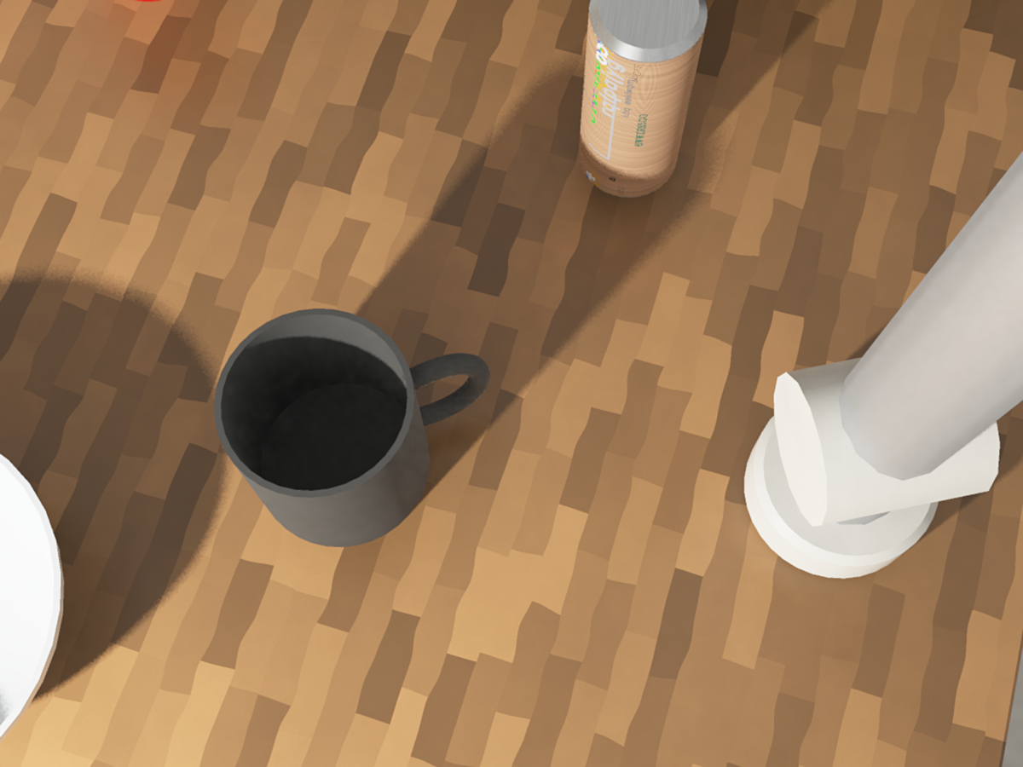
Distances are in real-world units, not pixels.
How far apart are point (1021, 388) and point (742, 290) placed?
277mm

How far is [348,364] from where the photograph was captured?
2.071 ft

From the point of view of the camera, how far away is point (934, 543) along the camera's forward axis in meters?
0.631

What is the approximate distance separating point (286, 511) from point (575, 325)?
0.603 feet

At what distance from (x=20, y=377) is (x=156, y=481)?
9.3 cm

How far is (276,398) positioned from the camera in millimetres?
636

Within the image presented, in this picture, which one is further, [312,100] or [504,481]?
[312,100]

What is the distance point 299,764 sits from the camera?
0.599 metres

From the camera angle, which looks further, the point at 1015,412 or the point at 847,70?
the point at 847,70

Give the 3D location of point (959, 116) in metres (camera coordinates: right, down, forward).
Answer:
(0.246, -0.147, 0.712)

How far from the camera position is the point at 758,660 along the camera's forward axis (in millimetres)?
613

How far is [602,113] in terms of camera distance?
2.059 ft

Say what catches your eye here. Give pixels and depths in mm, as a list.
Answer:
- mug (334, 423): 651 mm

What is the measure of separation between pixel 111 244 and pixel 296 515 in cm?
20.9

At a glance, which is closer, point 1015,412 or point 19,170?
point 1015,412

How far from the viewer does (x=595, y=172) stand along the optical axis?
683 mm

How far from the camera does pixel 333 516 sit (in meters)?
0.577

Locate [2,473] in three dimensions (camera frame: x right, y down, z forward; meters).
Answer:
(-0.236, 0.042, 0.602)
